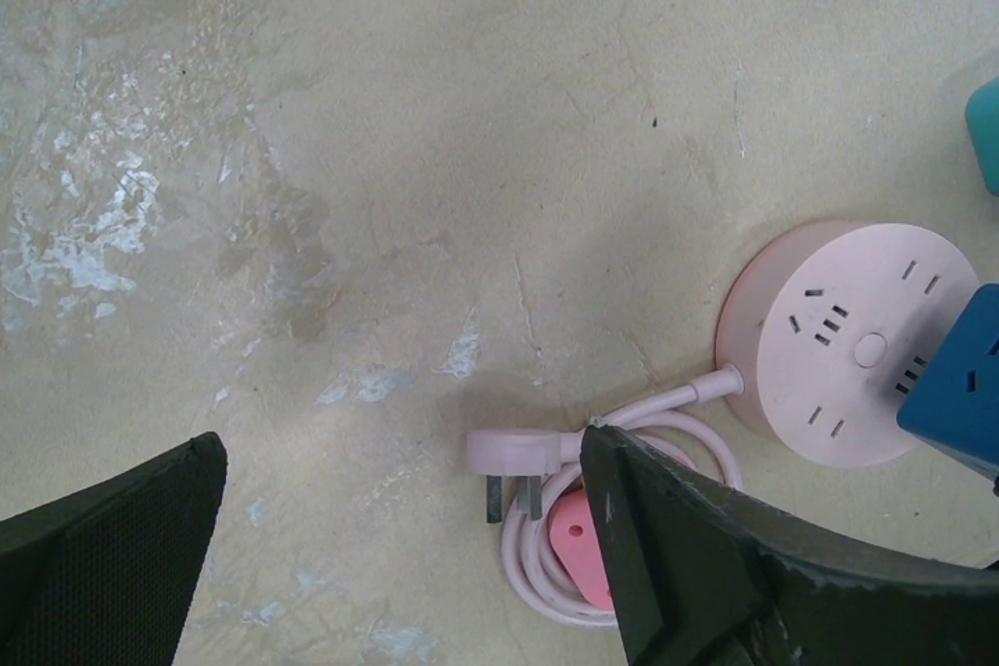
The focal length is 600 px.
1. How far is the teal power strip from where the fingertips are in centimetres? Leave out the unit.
27.3
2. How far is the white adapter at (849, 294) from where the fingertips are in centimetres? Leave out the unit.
18.6
